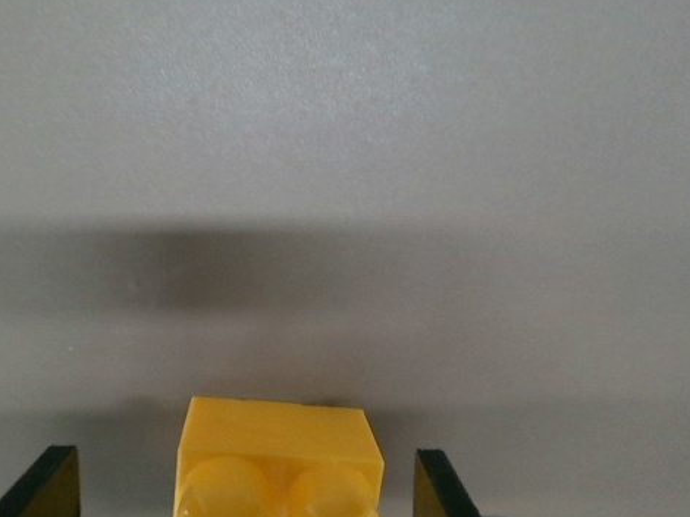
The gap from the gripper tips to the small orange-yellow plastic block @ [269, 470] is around 8 millimeters.
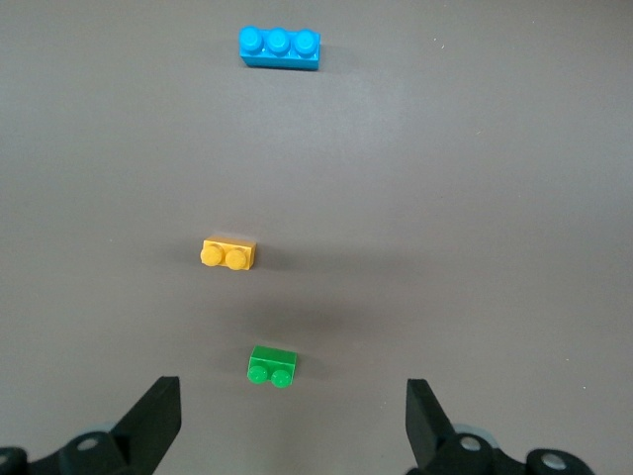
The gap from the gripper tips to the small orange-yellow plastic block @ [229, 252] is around 341 millimeters.
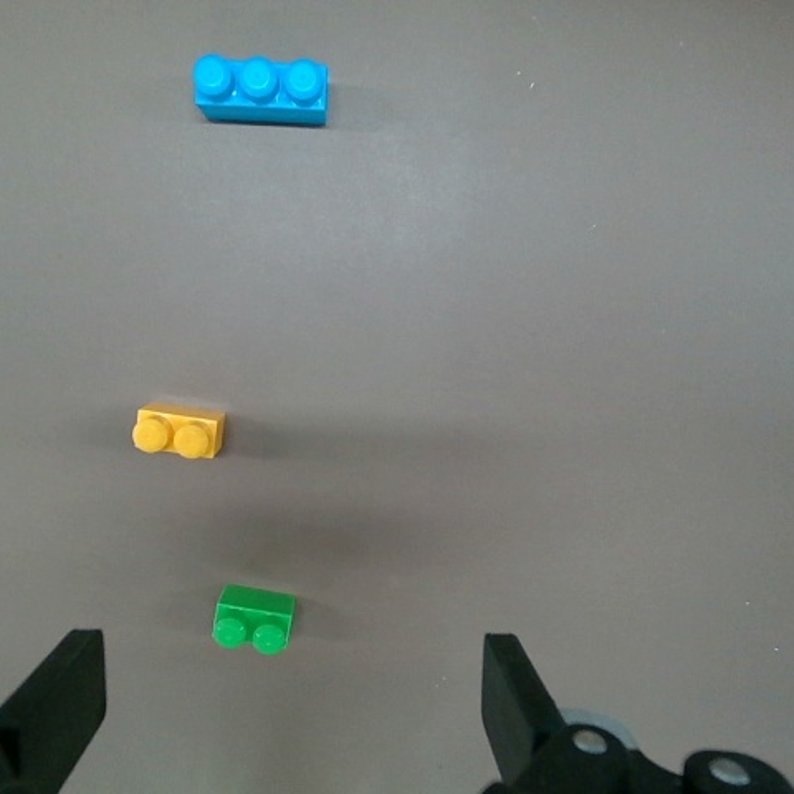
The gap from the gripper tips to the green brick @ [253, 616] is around 383 millimeters.
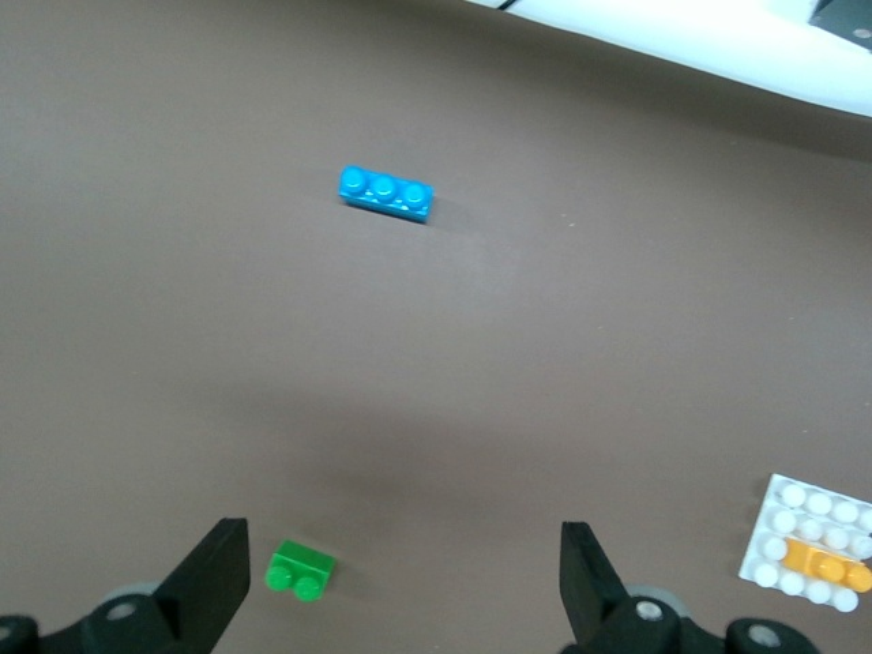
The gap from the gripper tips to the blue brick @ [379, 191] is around 424 millimeters.
